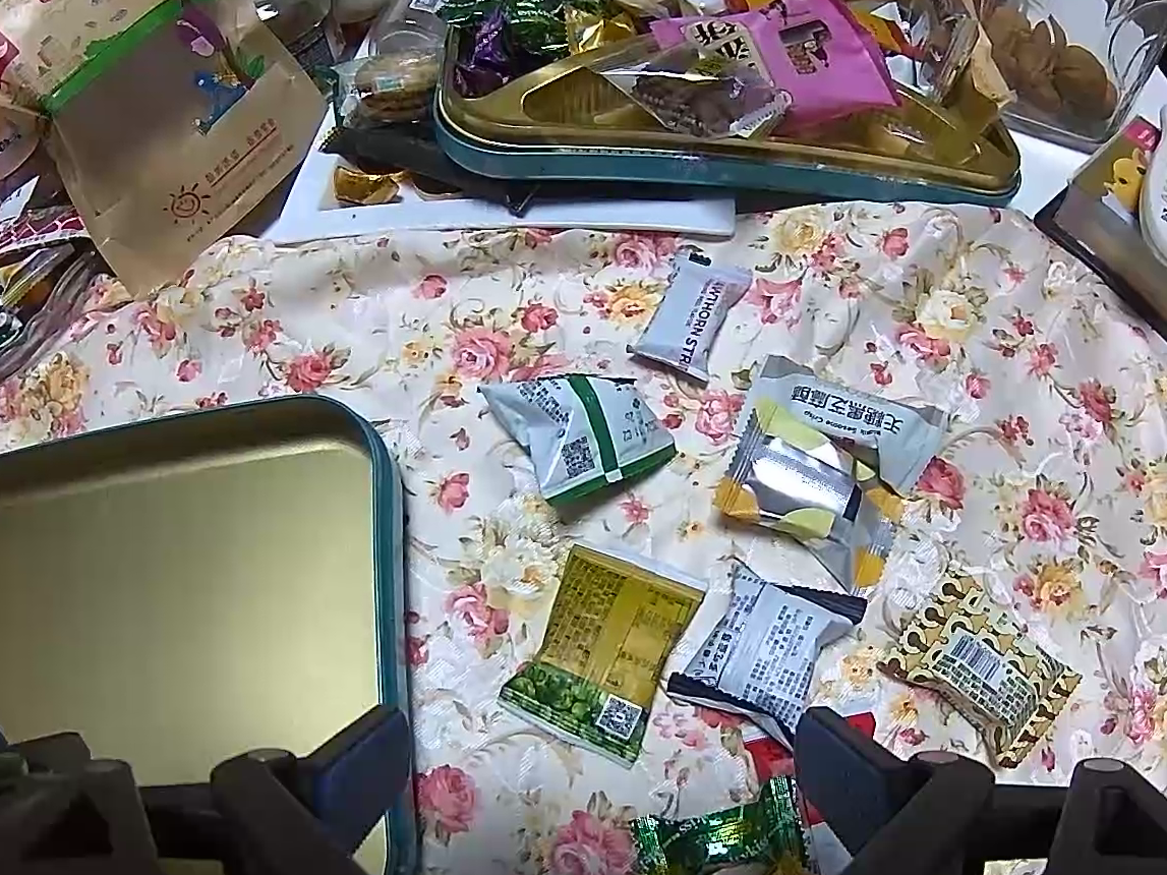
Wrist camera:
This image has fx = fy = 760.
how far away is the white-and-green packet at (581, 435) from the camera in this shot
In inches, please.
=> 10.5 in
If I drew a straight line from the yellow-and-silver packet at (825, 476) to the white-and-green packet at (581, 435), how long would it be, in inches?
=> 3.5 in
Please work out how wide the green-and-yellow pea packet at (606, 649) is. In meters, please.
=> 0.043 m
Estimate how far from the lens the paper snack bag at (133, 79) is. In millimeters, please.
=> 266 mm
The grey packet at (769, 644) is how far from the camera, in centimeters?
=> 24.4 cm
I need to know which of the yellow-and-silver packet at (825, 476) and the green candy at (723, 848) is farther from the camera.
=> The yellow-and-silver packet
